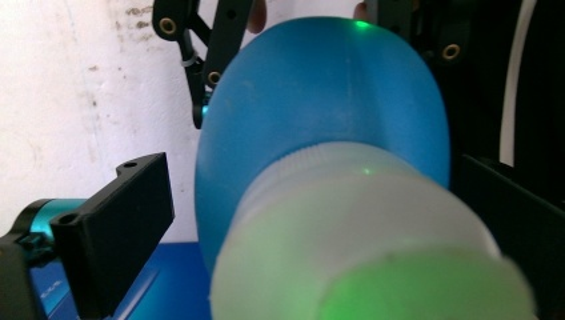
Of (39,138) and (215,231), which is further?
(39,138)

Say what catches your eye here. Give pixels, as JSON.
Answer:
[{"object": "cap", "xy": [360, 240]}]

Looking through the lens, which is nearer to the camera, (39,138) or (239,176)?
(239,176)

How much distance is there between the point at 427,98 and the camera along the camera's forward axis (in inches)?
2.81

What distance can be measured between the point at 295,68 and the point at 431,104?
3.5cm

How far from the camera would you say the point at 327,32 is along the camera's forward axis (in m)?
0.072

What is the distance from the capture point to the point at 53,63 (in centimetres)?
25.8

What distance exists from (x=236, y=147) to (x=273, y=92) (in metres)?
0.026

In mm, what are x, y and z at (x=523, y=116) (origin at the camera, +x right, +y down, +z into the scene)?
(277, -50, 331)

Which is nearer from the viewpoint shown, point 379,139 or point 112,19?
point 379,139

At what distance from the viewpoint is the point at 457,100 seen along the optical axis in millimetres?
339

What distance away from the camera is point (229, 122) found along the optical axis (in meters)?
0.083

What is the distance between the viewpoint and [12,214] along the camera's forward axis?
0.293 metres

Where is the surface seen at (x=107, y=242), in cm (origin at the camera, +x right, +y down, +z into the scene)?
(-4.1, 1.9, 6.7)

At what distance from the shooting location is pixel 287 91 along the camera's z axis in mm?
69

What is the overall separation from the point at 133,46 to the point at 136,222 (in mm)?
233

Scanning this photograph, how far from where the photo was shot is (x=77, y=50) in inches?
10.09

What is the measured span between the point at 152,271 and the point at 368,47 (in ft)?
0.881
